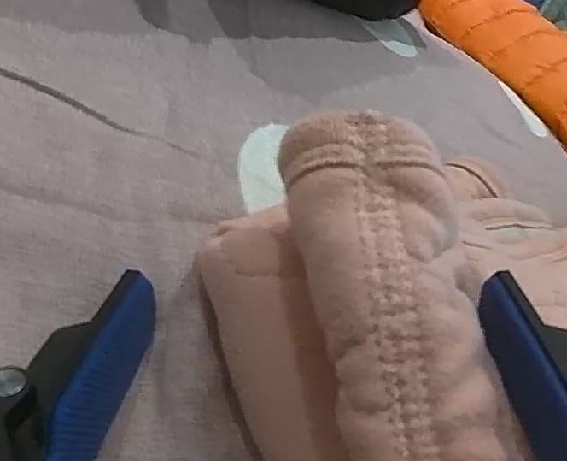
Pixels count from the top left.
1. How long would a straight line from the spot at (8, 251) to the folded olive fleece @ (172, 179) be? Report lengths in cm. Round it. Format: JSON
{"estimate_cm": null}
2. Pick the farther one: the orange puffer jacket or the spot at (271, 229). Format: JSON
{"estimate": "orange puffer jacket"}
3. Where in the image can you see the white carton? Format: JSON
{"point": null}
